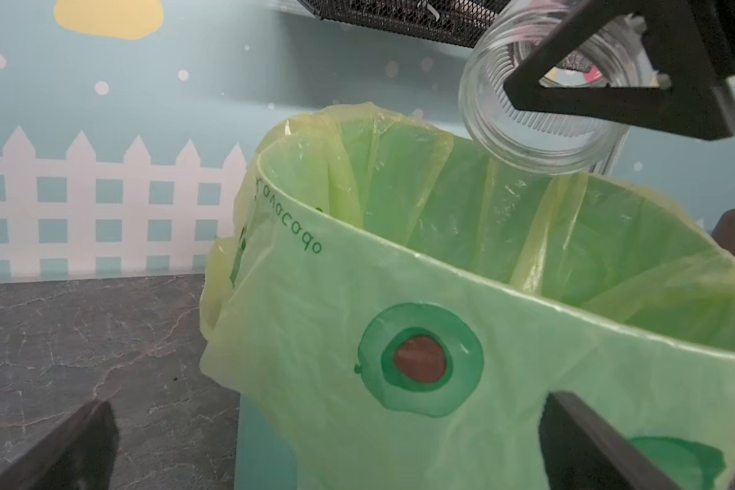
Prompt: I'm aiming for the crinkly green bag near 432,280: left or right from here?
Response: That's right.

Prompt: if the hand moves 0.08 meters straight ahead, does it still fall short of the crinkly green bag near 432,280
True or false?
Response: False

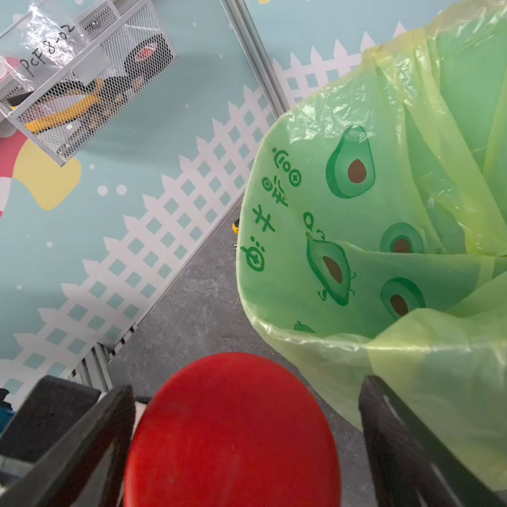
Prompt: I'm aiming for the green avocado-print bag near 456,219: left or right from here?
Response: That's right.

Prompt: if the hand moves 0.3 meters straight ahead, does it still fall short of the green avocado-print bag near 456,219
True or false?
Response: False

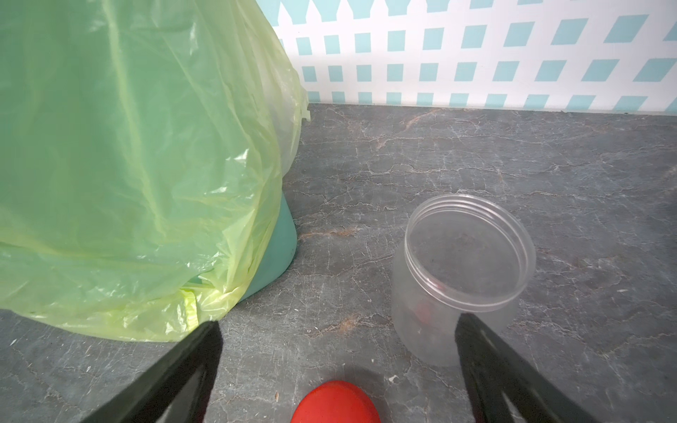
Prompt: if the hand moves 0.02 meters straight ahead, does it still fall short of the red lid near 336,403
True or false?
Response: True

